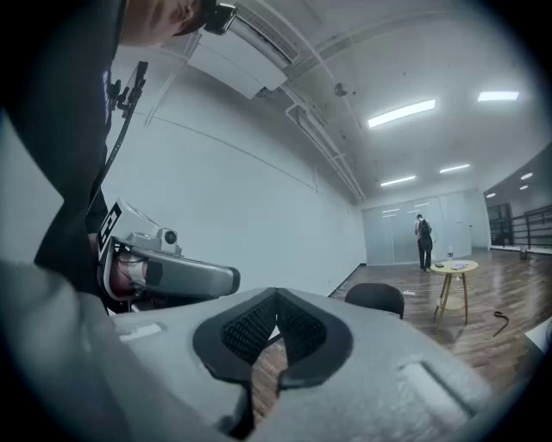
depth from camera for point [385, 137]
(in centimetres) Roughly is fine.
245
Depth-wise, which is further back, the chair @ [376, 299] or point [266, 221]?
point [266, 221]
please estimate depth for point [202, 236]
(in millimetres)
900
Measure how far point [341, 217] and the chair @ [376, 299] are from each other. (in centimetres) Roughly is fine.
273
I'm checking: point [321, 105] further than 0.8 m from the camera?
yep
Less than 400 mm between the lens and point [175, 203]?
nope
